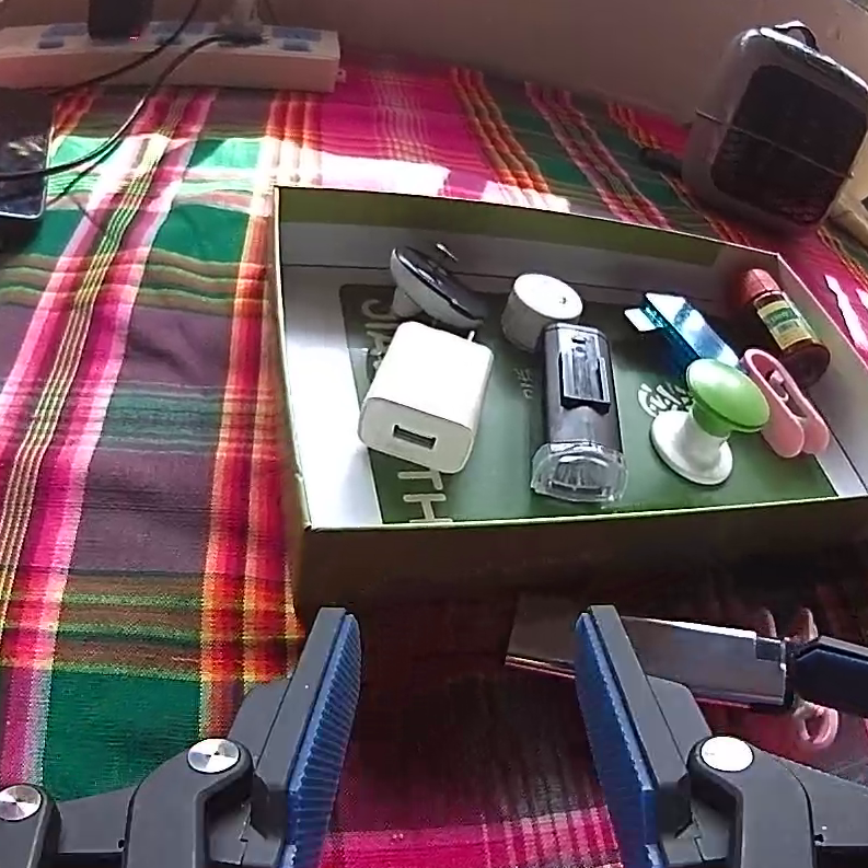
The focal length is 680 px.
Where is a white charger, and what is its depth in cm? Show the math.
Position in the image: (425, 411)
Endpoints: (374, 377), (480, 416)
Size in pixels = √((480 - 374)² + (416 - 377)²) = 113 px
Actual size ≈ 3.2 cm
Depth = focal length × actual size / size in pixels = 680 × 3.2 / 113 = 19.3 cm
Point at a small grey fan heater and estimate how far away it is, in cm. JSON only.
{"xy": [778, 131], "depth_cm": 37.3}
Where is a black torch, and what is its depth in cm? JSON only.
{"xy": [575, 411], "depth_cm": 20.4}
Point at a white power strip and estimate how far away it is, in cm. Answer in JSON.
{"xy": [158, 53], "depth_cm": 33.5}
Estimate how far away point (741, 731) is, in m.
0.164
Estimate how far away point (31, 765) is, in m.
0.117
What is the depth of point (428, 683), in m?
0.160
